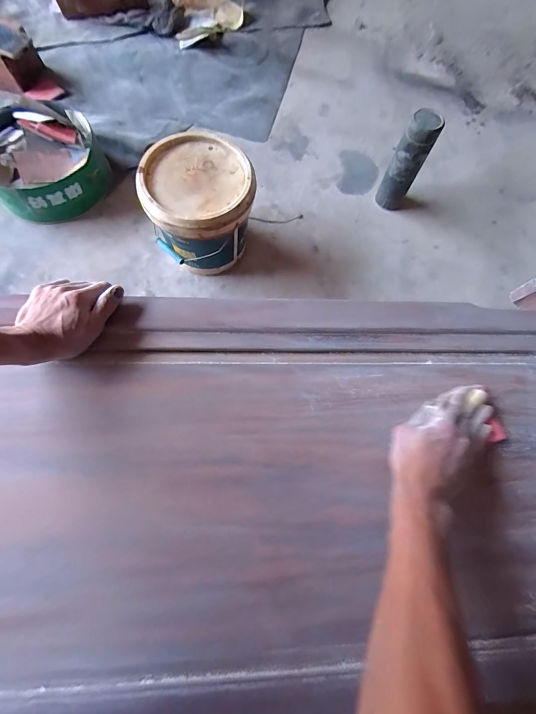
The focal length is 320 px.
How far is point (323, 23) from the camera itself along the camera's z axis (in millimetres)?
1001

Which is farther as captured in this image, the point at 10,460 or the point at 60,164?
the point at 60,164

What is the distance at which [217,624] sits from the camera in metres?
0.346

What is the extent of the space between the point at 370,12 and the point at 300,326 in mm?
1244

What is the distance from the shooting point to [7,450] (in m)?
0.379

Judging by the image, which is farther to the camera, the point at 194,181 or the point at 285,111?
the point at 285,111

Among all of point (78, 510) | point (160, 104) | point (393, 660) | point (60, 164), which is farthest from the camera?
point (160, 104)

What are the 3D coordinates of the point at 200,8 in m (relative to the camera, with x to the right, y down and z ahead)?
(-0.205, -1.050, 0.959)

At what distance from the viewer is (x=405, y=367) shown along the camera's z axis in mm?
445

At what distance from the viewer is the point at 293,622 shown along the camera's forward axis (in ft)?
1.146

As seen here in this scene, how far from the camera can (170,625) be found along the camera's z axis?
341 millimetres

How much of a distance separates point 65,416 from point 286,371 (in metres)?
0.284

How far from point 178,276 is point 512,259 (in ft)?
2.658

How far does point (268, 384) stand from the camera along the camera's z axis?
1.391ft

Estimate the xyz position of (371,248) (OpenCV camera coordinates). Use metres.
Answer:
(0.253, -0.267, 0.780)

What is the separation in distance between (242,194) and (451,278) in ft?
1.757

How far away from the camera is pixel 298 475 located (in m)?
0.392

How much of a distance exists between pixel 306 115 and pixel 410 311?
30.11 inches

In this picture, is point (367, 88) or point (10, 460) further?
point (367, 88)

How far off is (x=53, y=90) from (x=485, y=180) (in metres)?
1.189

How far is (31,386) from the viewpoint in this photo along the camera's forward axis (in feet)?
1.317

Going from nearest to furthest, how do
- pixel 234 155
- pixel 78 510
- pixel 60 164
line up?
1. pixel 78 510
2. pixel 234 155
3. pixel 60 164

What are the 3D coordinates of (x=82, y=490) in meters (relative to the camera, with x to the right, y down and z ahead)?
(-0.216, 0.155, 0.370)
